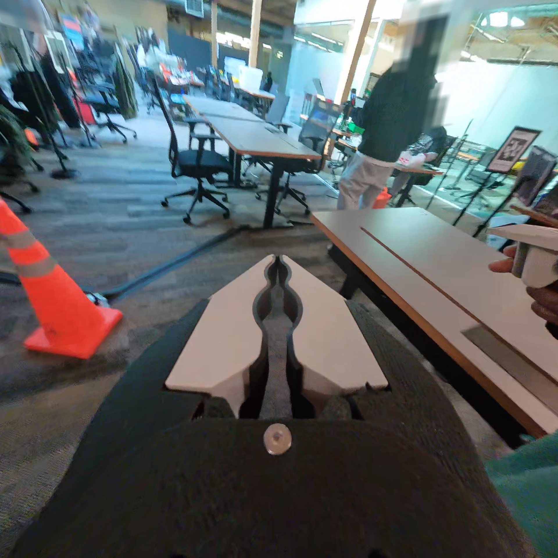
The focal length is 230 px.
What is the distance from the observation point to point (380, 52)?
4748mm

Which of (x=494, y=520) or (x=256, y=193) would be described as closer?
(x=494, y=520)

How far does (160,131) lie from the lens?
4.380 m

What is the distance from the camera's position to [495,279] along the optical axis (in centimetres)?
87.2

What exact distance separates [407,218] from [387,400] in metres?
1.330

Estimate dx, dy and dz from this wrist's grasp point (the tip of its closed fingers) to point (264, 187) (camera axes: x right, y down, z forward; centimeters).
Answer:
(-19.4, -125.0, 306.5)

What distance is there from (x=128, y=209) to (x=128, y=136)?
251.8 centimetres

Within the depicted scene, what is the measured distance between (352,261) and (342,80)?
4813 millimetres

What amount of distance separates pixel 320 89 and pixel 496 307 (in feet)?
13.316

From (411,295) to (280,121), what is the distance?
3.236m

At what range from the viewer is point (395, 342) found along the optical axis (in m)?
0.078

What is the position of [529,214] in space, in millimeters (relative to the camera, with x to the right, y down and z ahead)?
(1863, -480, 1738)

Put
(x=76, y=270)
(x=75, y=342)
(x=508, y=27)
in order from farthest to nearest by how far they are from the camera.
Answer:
(x=508, y=27)
(x=76, y=270)
(x=75, y=342)

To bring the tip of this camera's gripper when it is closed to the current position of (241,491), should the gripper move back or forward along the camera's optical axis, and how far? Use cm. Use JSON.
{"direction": "back", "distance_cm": 11.0}

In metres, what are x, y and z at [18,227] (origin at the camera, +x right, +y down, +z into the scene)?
(-0.944, -0.187, 0.847)

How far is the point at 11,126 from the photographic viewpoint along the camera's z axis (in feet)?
6.521

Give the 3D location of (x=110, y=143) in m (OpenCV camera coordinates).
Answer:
(-2.463, -1.983, 3.424)

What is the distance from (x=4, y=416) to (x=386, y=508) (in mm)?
1501

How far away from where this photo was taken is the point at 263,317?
0.345 feet

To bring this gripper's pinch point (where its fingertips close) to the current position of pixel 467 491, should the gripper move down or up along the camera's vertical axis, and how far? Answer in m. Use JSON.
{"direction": "down", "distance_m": 0.056}

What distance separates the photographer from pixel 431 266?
86.4 cm

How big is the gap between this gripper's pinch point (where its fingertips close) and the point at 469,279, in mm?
970

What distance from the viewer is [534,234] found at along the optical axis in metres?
0.234

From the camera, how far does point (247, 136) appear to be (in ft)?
6.733

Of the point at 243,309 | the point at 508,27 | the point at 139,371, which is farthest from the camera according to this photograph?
the point at 508,27

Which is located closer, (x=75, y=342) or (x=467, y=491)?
(x=467, y=491)

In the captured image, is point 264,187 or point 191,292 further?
point 264,187
